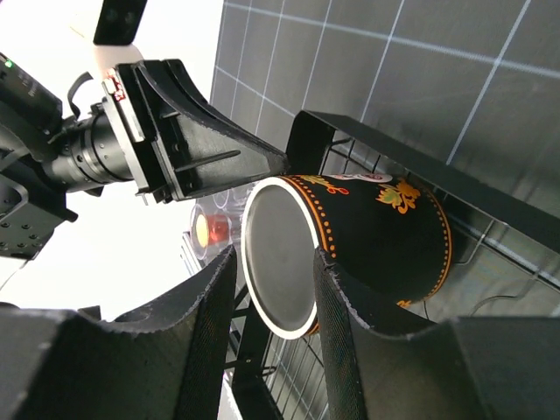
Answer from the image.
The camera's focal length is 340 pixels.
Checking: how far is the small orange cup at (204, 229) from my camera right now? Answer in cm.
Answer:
59cm
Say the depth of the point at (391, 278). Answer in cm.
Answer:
21cm
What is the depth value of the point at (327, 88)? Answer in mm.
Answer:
378mm
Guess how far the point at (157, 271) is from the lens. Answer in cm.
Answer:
92cm
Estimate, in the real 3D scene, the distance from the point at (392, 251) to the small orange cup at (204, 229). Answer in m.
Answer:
0.43m
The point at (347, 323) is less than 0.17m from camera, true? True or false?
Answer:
true
